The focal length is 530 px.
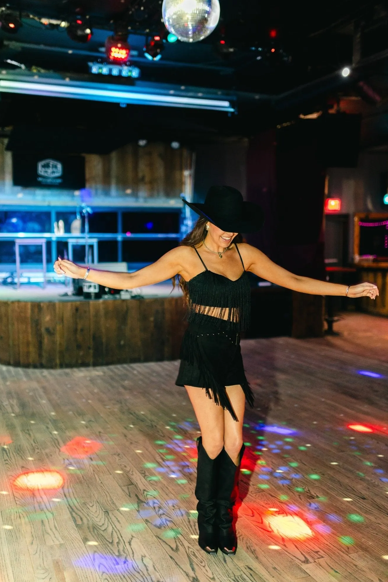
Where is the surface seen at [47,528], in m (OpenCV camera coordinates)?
(-0.70, 1.12, 2.52)

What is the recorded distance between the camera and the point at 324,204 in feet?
27.3

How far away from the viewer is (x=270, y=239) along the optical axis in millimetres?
8105

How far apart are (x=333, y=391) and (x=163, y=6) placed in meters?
3.46

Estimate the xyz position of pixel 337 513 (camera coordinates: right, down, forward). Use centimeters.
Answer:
(72, 112, 268)

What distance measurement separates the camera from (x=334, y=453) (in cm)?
346

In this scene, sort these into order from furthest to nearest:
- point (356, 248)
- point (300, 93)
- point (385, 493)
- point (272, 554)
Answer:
1. point (356, 248)
2. point (300, 93)
3. point (385, 493)
4. point (272, 554)

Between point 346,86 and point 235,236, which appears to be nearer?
point 235,236

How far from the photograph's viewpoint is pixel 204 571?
2.18m

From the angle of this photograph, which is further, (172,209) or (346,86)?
(172,209)

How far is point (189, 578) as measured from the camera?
84.1 inches

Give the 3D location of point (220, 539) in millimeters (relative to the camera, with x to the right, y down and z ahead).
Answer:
(115, 1084, 2323)

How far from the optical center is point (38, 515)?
2.64m

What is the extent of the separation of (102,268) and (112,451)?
362cm

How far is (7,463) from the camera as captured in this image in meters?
3.27

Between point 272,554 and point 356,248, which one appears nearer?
point 272,554

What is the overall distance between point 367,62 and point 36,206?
596 cm

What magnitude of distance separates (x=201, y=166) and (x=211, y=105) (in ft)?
8.19

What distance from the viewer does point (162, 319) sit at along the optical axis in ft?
20.3

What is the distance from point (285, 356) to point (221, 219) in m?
4.39

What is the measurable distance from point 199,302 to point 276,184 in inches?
233

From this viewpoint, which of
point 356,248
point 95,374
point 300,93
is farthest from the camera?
point 356,248

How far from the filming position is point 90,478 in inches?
121
